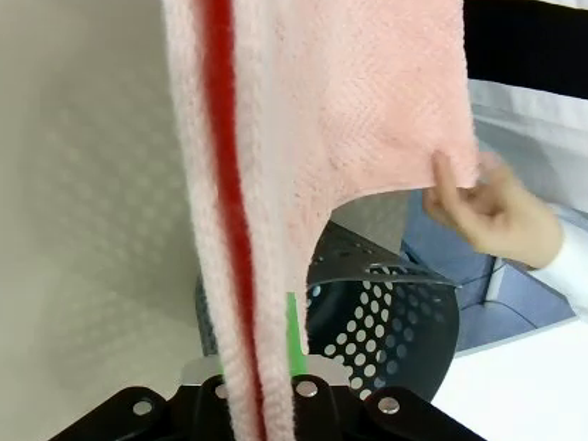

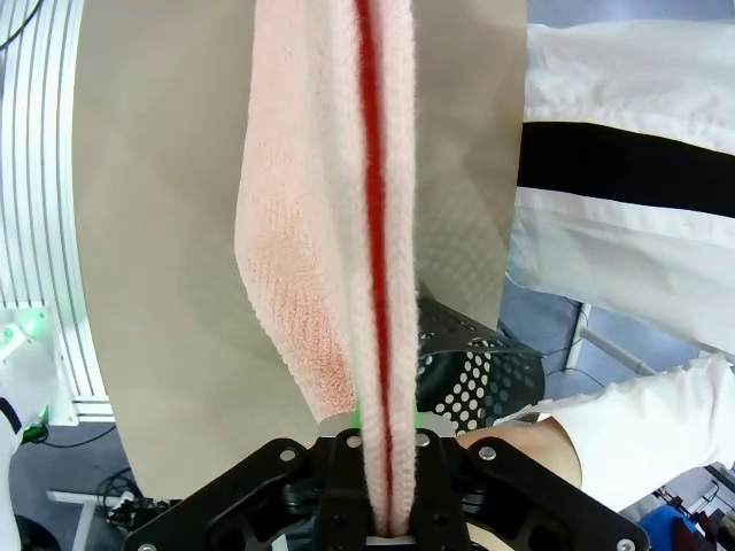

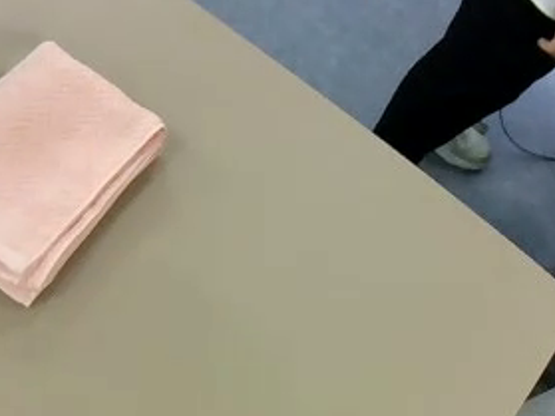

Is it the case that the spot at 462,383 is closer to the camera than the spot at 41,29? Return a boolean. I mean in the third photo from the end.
False
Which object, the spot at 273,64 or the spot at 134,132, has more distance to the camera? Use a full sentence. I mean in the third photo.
Of the spot at 273,64 and the spot at 134,132, the more distant from the viewpoint is the spot at 273,64.
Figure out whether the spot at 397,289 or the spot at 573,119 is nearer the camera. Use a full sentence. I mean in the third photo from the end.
For the spot at 573,119 versus the spot at 397,289, closer to the camera is the spot at 573,119.
